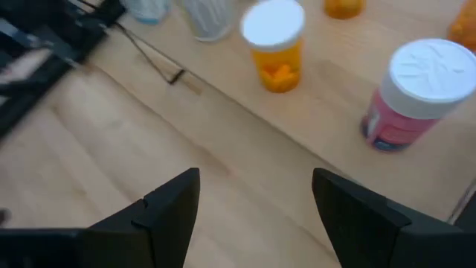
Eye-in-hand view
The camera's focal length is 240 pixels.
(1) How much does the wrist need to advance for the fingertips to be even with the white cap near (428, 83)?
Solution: 2.2 centimeters
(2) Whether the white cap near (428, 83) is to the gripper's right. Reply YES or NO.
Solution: YES
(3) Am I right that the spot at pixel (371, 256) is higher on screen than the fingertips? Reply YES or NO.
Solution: NO
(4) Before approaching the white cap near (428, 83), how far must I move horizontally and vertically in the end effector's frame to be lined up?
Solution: 8.3 centimeters right, 3.9 centimeters up
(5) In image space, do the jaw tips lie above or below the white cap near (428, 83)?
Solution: below
